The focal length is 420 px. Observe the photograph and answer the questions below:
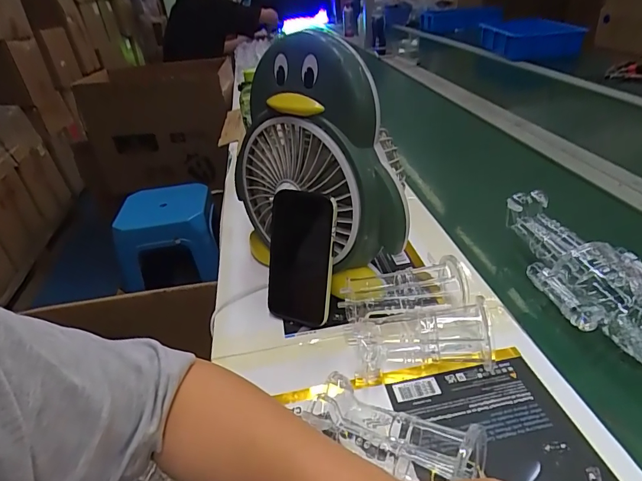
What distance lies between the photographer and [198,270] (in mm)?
1367

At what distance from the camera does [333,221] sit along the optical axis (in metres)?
0.453

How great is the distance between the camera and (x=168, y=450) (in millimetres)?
316

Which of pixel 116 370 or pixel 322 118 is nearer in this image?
pixel 116 370

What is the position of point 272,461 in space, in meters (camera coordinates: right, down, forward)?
(-0.032, 0.146, 0.276)

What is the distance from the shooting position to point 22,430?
0.712 ft

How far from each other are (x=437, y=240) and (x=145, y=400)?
0.451 metres

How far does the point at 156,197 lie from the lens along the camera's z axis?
151.2 centimetres

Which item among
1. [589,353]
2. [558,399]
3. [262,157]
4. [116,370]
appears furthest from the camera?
[262,157]

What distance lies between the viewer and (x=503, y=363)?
416 millimetres

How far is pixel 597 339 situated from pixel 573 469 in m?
0.166

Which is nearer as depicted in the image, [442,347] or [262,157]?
[442,347]

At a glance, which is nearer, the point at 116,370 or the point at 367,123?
the point at 116,370

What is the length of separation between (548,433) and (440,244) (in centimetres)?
30.4

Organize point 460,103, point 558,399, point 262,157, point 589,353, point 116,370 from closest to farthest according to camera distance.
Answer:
point 116,370 < point 558,399 < point 589,353 < point 262,157 < point 460,103

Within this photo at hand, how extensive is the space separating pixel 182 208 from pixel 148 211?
0.415 feet

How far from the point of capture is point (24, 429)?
21.8 centimetres

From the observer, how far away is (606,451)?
32.8cm

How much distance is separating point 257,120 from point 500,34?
3.923 feet

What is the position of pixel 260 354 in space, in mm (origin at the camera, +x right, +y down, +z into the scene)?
(-66, 125, 457)

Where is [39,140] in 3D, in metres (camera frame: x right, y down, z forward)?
(-1.540, -0.546, 2.290)

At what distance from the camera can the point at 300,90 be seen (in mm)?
446

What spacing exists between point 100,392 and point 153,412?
2.00 inches
